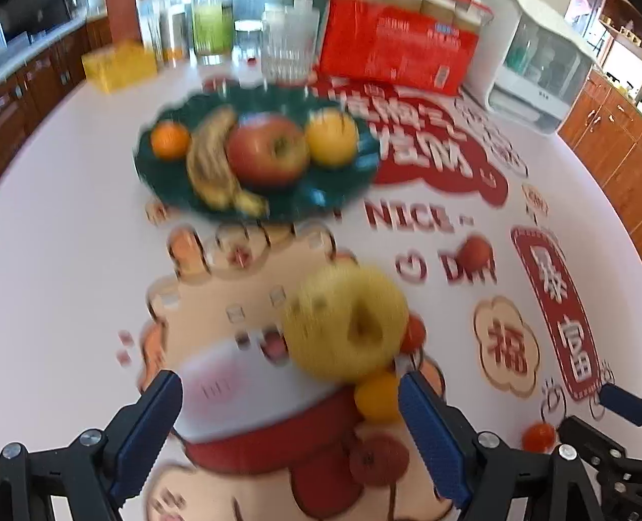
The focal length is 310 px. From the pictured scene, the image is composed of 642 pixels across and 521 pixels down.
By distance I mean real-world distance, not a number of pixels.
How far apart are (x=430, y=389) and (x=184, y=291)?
17.5 centimetres

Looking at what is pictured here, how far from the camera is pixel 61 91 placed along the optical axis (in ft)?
3.398

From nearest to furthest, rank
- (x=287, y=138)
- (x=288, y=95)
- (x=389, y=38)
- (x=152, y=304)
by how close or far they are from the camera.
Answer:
1. (x=152, y=304)
2. (x=287, y=138)
3. (x=288, y=95)
4. (x=389, y=38)

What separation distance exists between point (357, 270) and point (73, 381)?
0.203 meters

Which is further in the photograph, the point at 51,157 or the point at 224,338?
the point at 51,157

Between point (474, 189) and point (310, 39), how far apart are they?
1.061ft

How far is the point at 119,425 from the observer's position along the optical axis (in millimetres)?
66

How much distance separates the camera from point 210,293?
0.208m

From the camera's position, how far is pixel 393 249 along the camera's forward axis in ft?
0.850

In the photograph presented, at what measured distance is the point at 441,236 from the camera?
0.920 feet

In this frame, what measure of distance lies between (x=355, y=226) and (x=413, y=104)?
31.8 cm

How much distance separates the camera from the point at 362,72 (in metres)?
0.444

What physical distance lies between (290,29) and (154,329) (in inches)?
20.50

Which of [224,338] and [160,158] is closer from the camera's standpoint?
[224,338]

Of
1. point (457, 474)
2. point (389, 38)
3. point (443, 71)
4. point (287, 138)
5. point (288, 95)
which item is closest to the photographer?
point (457, 474)

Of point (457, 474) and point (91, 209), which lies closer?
point (457, 474)

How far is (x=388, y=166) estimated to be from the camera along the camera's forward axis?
328 millimetres

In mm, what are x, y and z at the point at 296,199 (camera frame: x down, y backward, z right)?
(-51, -256, -20)

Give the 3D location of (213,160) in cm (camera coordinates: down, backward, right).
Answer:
(-8.3, -23.2, -8.5)

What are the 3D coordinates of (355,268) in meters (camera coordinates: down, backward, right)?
(0.004, -0.172, 0.019)

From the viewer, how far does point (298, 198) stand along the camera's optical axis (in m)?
0.259

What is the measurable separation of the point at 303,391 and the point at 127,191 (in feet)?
0.789

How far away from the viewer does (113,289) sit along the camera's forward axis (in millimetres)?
195
